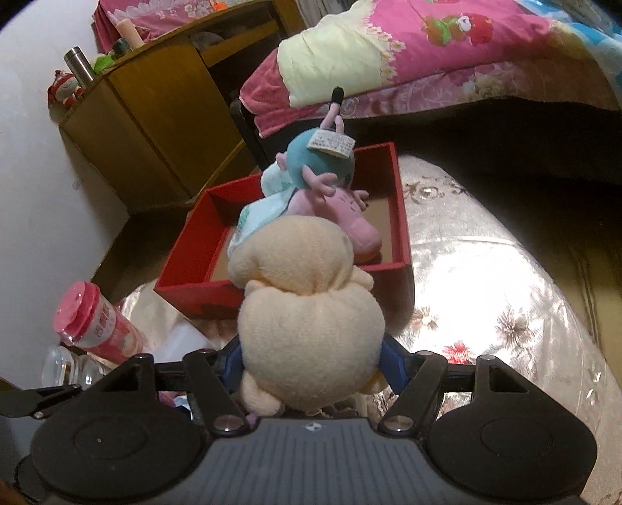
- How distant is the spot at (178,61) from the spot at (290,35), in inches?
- approximately 31 inches
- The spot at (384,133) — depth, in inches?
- approximately 17 inches
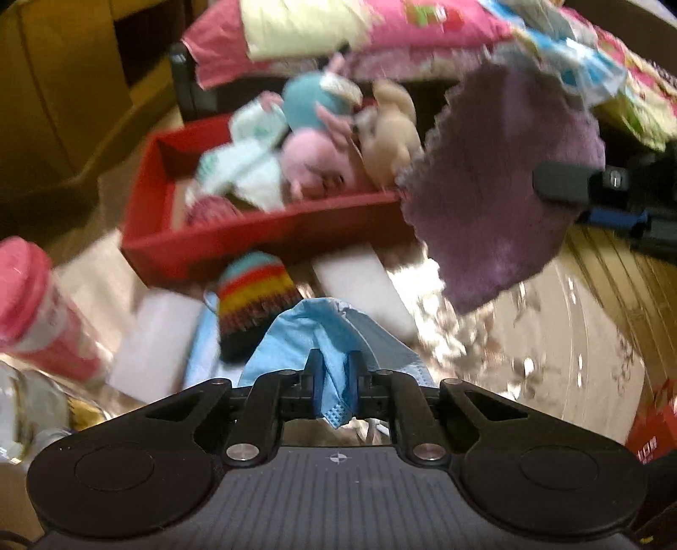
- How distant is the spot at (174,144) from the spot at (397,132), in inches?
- approximately 11 inches
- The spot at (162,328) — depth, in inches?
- approximately 9 inches
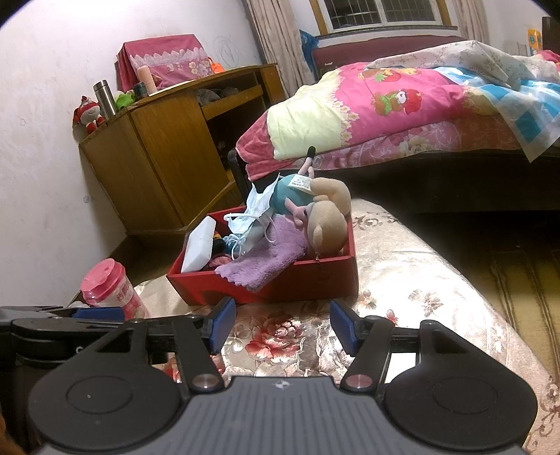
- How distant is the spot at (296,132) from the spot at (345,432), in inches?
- approximately 22 inches
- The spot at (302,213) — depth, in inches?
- approximately 15 inches
